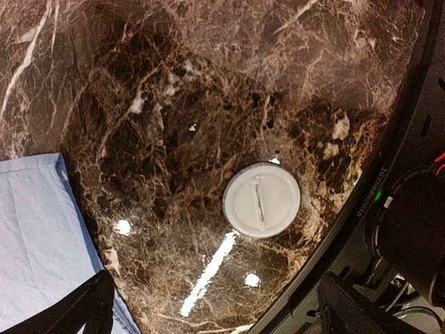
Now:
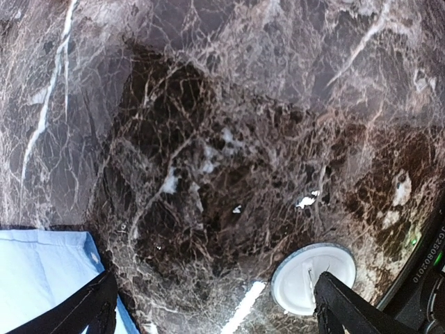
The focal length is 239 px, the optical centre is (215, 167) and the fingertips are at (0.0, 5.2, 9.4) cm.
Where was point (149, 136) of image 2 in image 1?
[123, 65]
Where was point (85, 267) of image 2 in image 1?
[55, 188]
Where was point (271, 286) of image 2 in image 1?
[222, 204]
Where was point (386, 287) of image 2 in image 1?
[331, 219]
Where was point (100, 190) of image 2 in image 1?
[75, 113]
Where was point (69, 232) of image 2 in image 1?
[42, 154]
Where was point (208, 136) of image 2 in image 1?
[172, 65]
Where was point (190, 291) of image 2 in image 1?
[149, 208]
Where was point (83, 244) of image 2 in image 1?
[55, 163]
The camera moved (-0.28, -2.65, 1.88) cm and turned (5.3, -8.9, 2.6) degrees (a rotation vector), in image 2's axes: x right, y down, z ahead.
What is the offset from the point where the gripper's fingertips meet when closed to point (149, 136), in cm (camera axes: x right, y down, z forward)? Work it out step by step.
Match in image 1: (123, 65)
Lens distortion: too large to triangulate
Depth ≈ 10.1 cm
Right of the camera = (x − centre x) × depth ÷ focal length = (149 − 215) × 10.1 ÷ 239 = -2.8 cm
Down from the camera = (y − centre y) × depth ÷ focal length = (136 − 167) × 10.1 ÷ 239 = -1.3 cm
From the fingertips = (right, down, depth) − fingertips = (-2.8, -1.3, 10.1) − (0.0, 5.2, 9.4) = (-2.8, -6.5, 0.7) cm
Between the fingers? no
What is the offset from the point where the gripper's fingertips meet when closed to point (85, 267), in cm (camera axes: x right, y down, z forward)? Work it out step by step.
Match in image 1: (55, 188)
Lens distortion: too large to triangulate
Depth ≈ 10.7 cm
Right of the camera ≈ -7.0 cm
Down from the camera ≈ 5.3 cm
From the fingertips = (right, down, depth) − fingertips = (-7.0, 5.3, 10.7) − (0.0, 5.2, 9.4) = (-7.0, 0.1, 1.3) cm
Between the fingers? no
